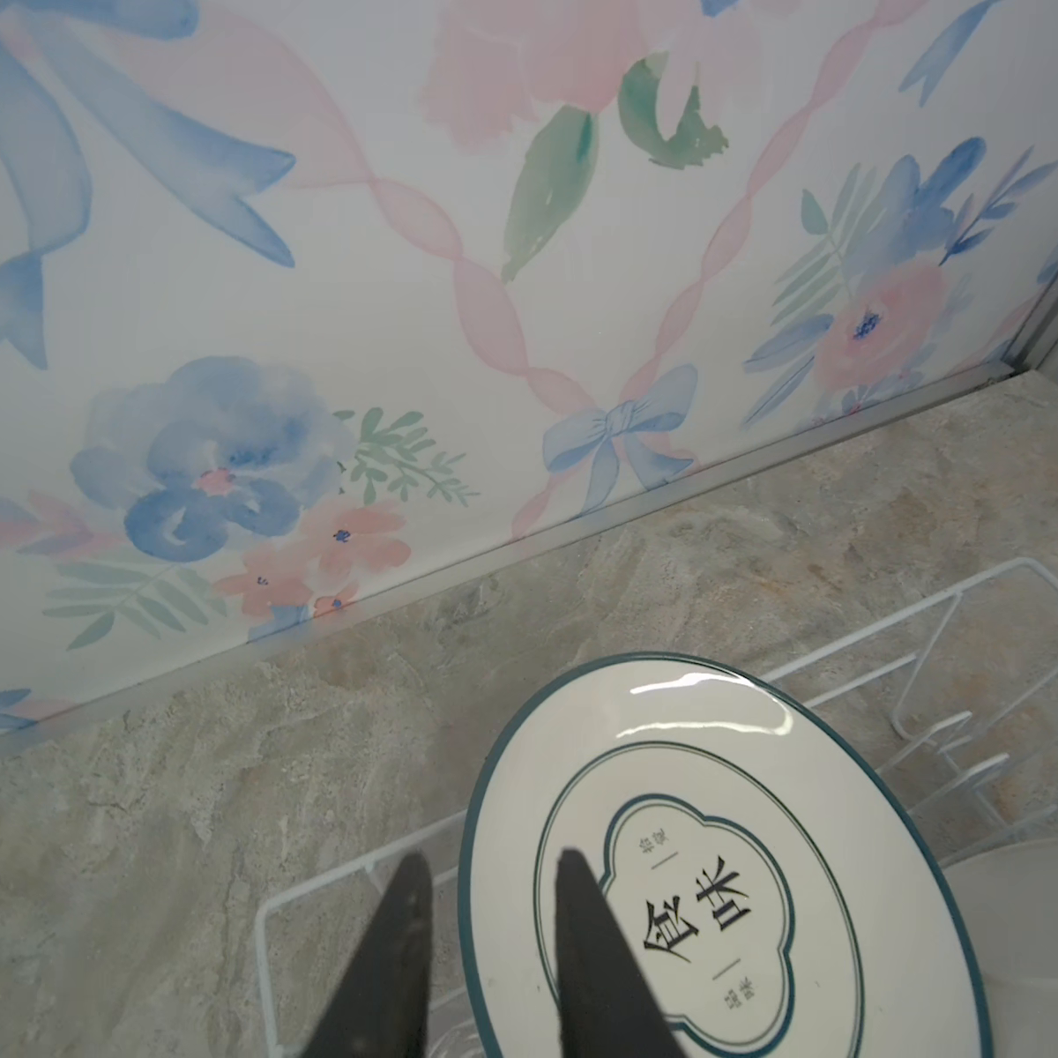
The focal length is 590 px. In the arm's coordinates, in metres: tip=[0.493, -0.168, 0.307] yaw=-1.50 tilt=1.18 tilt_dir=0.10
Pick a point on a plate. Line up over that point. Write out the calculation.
Plate: at (774, 887)
Spot straight below the gripper: (513, 998)
Error right in the image ~ 0.110 m
Error up in the image ~ 0.036 m
Image right, in the arm's axes = (cos(yaw), sin(yaw)) = (cos(-1.50), sin(-1.50)) = (0.071, -0.997)
Image up, in the arm's axes = (-sin(yaw), cos(yaw)) = (0.997, 0.071)
Move = error right * image right + error up * image up = 0.110 * (0.071, -0.997) + 0.036 * (0.997, 0.071) = (0.044, -0.107) m
New position = tip + move = (0.493, -0.168) + (0.044, -0.107) = (0.537, -0.275) m
Distance to move = sqrt(0.044**2 + (-0.107)**2) = 0.116 m
Already lined up (within 0.02 m)? 0.116 >= 0.02, so no
